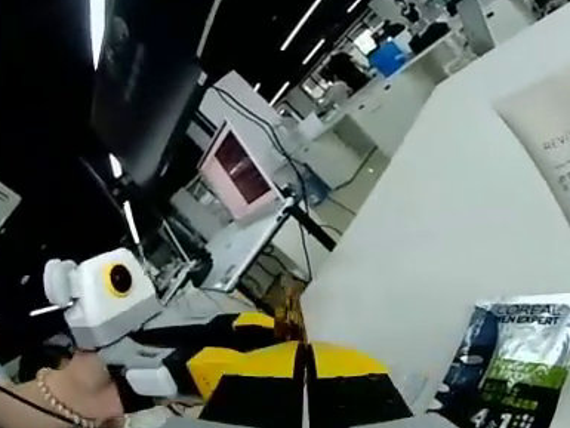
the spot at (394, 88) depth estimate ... 2.42 meters
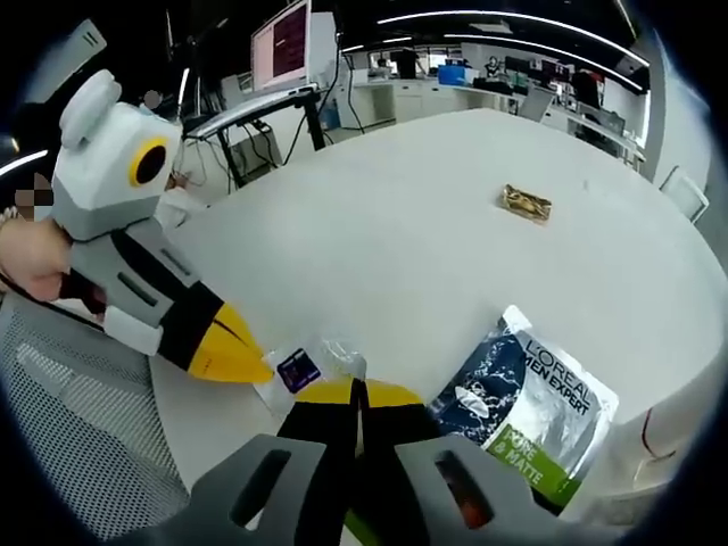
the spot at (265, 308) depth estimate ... 0.17 meters
